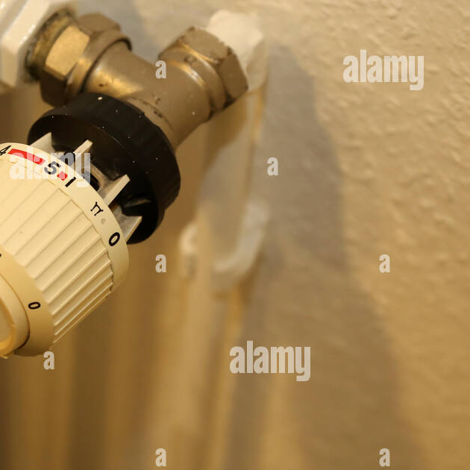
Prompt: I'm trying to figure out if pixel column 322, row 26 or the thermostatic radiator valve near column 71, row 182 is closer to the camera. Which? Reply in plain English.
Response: Closer: the thermostatic radiator valve near column 71, row 182

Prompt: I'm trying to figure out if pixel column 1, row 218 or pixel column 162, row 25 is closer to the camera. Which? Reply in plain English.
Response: Closer: pixel column 1, row 218

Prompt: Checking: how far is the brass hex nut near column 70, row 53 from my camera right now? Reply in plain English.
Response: The camera is 0.397m from the brass hex nut near column 70, row 53.

